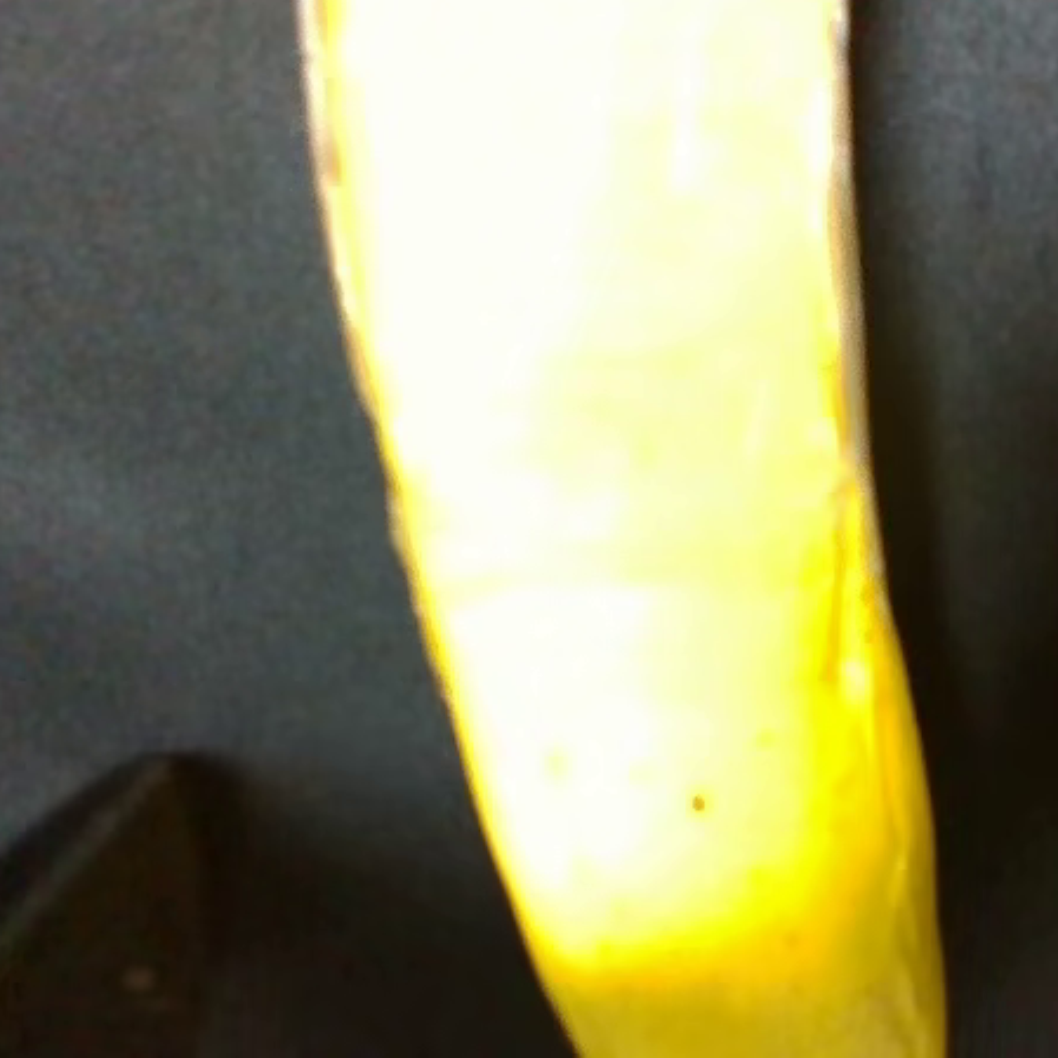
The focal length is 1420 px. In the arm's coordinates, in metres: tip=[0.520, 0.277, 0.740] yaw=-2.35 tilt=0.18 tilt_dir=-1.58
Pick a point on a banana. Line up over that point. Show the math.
Banana: at (646, 705)
Going straight down, the gripper lands at: (682, 849)
Error right in the picture ~ -0.007 m
Error up in the picture ~ 0.025 m
Picture right, in the arm's axes = (cos(yaw), sin(yaw)) = (cos(-2.35), sin(-2.35)) = (-0.703, -0.711)
Picture up, in the arm's axes = (-sin(yaw), cos(yaw)) = (0.711, -0.703)
Move = error right * picture right + error up * picture up = -0.007 * (-0.703, -0.711) + 0.025 * (0.711, -0.703) = (0.023, -0.013) m
Goal = tip + move = (0.520, 0.277) + (0.023, -0.013) = (0.543, 0.264) m
Distance to move = sqrt(0.023**2 + (-0.013)**2) = 0.026 m
Already lined up (within 0.02 m)? 0.026 >= 0.02, so no
